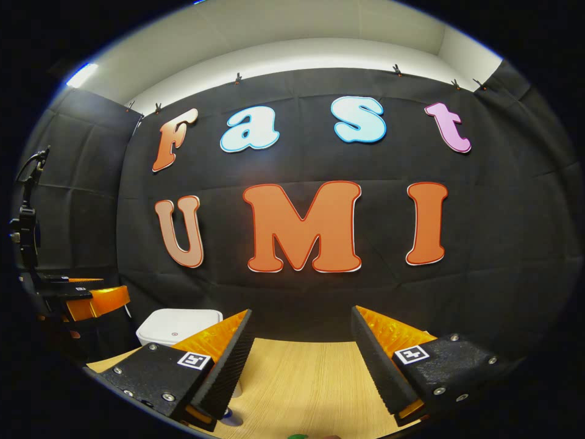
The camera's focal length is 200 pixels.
Camera-to-point at <301, 124> range? A rough figure will do.
654 millimeters.
Give an estimate of the distance between the point at <280, 344> and the point at <351, 252>. A rough figure will do.
493 millimeters.
What's the 3D distance the point at <457, 191> to the point at <301, 124>? A rough figure will do.
680 millimeters.
From the camera, how far is the point at <351, 252>? A rough figure will do.
644 millimeters.
What's the depth of the point at <457, 191> in this frame? A rough figure will do.
574 millimeters.
